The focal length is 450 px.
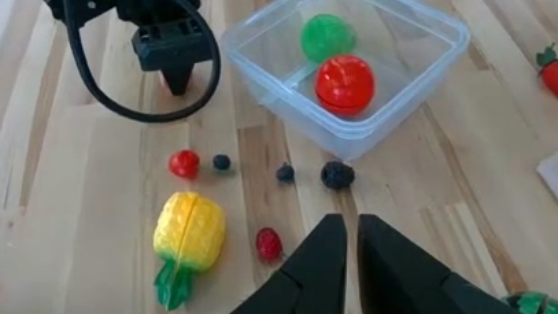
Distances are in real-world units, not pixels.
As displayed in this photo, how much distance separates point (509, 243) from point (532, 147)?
0.10 m

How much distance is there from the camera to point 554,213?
33.7 cm

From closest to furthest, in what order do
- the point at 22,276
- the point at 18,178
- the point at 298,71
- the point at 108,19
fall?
the point at 22,276 → the point at 18,178 → the point at 298,71 → the point at 108,19

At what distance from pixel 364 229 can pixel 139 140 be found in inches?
14.13

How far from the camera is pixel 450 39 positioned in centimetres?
38.2

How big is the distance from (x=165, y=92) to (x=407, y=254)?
1.353 feet

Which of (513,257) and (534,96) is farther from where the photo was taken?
(534,96)

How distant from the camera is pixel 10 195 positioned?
0.40 metres

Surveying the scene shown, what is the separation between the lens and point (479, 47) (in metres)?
0.47

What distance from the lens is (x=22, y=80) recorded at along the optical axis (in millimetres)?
489

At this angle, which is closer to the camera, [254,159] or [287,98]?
[287,98]

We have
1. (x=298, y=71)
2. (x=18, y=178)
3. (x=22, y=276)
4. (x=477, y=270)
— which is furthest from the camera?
(x=298, y=71)

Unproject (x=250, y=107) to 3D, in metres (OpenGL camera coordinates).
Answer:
(-0.027, 0.048, -0.438)

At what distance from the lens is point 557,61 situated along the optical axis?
406mm

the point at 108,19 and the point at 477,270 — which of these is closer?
the point at 477,270

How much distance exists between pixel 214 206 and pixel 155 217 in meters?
0.06

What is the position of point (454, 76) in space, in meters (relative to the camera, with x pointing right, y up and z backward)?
(0.181, 0.083, -0.443)

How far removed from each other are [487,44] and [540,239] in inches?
9.37

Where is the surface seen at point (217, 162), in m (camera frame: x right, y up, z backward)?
(-0.052, -0.005, -0.386)

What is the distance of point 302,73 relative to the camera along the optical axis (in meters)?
0.46

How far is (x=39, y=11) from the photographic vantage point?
1.868ft

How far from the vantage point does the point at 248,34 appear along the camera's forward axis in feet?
1.31

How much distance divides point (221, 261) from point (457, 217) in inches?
7.38
